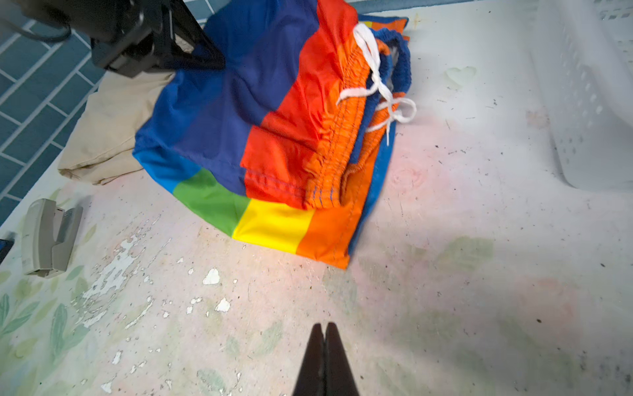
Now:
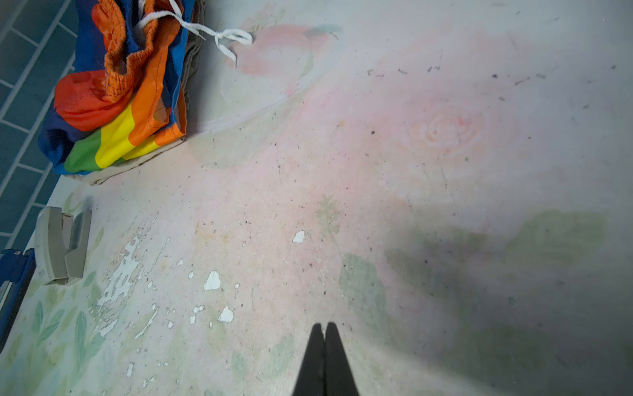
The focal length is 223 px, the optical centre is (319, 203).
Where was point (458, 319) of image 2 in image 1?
[405, 307]
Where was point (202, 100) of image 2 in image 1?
hidden
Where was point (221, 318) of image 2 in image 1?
[218, 308]
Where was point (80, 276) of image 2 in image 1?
[64, 269]
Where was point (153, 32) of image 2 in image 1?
moved
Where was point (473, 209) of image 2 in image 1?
[419, 232]
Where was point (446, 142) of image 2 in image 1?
[404, 185]
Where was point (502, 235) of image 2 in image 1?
[436, 250]
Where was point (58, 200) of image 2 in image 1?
[40, 194]
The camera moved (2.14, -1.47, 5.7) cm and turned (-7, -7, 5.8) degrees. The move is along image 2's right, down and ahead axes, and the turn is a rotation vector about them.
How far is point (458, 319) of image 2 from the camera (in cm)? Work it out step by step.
Same point in image 1: (405, 307)
Lens distortion: small, but non-square pixels can throw off triangulation
Estimated depth ≈ 13.7 cm
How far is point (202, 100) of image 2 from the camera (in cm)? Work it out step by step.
Same point in image 1: hidden, so can't triangulate
Estimated depth ≈ 31.4 cm
